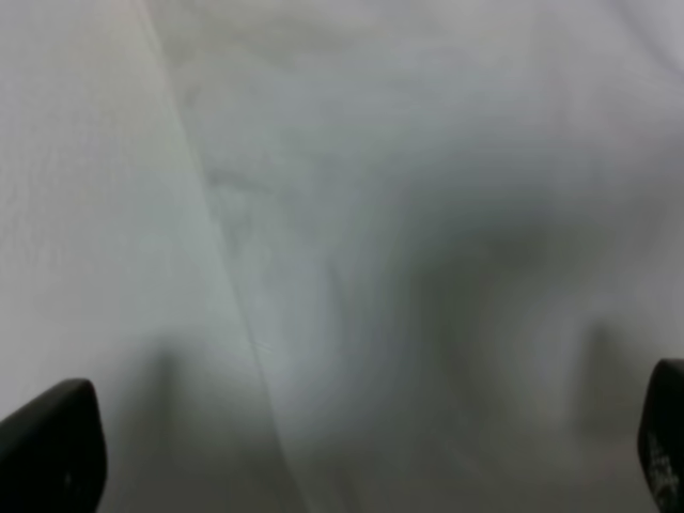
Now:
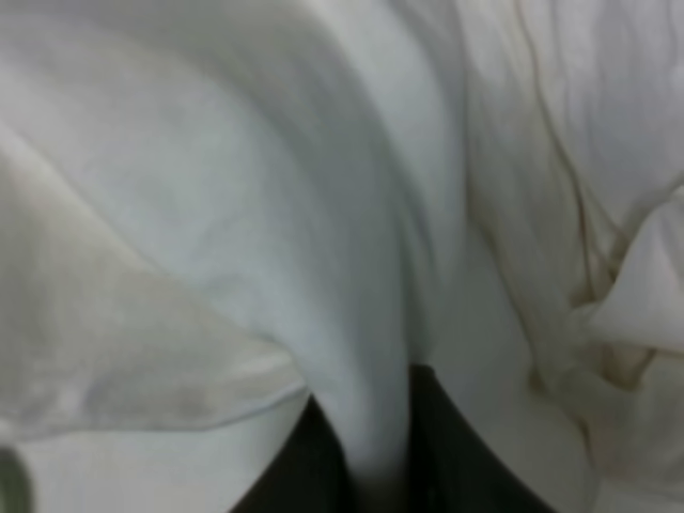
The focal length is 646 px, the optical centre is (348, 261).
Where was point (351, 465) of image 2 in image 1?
moved
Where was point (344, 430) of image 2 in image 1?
moved
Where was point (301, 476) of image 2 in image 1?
on the gripper
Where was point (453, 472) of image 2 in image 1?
on the gripper
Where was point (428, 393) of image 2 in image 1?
on the gripper
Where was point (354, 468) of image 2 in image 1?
moved
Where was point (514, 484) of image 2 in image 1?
on the gripper
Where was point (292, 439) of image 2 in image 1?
on the gripper
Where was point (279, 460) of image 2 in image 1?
on the gripper
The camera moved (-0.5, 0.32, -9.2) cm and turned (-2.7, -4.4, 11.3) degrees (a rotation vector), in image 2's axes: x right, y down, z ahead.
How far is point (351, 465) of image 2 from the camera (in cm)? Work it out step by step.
Match in image 1: it moved, so can't triangulate
Depth ≈ 10.1 cm
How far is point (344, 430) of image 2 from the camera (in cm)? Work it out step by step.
Match in image 1: it moved, so can't triangulate
Depth ≈ 9.9 cm
